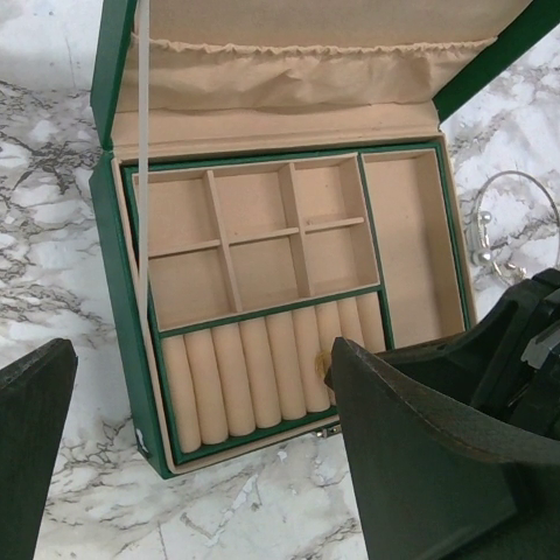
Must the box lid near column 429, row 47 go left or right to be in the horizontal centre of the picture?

left

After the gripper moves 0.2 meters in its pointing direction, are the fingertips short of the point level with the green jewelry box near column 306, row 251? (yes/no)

no

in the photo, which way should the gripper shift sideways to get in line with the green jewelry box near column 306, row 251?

right

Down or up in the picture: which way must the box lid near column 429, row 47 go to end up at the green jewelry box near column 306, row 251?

down

